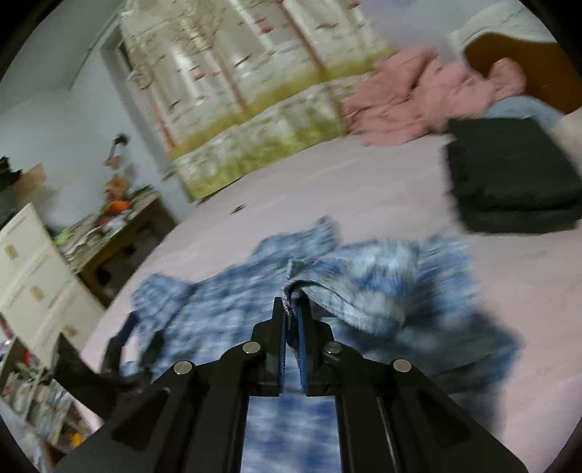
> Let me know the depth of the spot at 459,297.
19.3 cm
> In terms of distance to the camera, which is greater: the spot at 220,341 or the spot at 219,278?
The spot at 219,278
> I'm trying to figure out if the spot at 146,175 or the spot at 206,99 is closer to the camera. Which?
The spot at 206,99
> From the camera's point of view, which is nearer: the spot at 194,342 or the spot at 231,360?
The spot at 231,360
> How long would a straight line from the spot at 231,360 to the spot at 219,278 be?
44.0 cm
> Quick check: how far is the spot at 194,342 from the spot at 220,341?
5.5 cm
